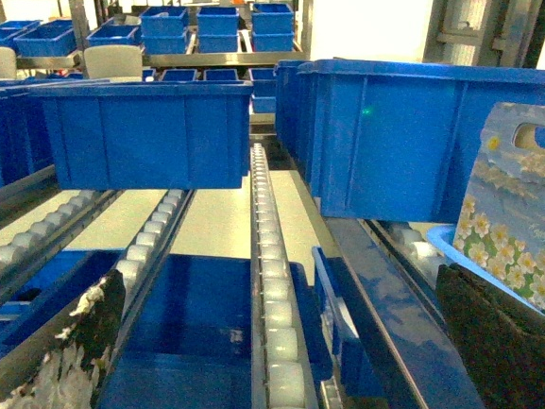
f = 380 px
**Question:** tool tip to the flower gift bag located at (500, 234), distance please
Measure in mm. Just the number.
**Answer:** 278

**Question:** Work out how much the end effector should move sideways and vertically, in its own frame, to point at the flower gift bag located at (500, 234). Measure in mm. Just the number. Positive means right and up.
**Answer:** [191, -110]

